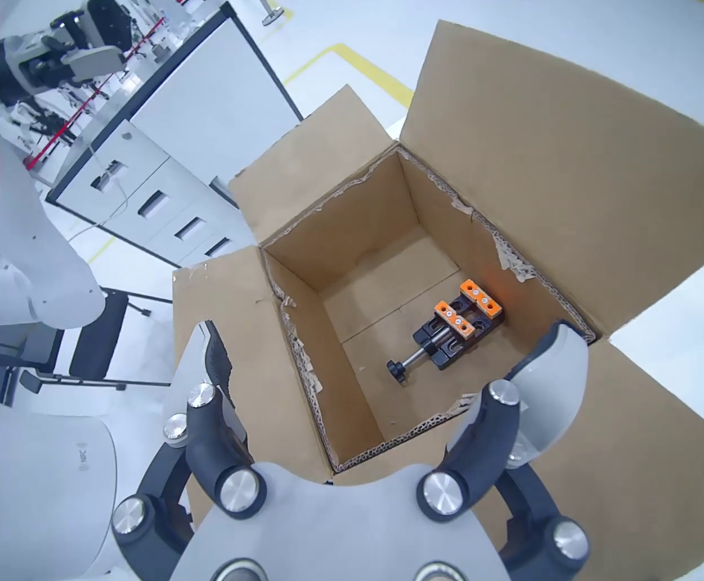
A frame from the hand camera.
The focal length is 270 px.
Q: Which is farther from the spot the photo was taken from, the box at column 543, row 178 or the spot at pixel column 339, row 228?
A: The spot at pixel column 339, row 228
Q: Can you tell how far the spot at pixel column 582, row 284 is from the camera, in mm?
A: Around 187 millimeters
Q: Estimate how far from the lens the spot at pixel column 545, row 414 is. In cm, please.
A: Around 7 centimeters
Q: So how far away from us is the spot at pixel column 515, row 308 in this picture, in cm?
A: Around 30 centimeters
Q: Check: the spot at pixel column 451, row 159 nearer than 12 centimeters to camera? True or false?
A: False
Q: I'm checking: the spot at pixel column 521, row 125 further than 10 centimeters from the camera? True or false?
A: True
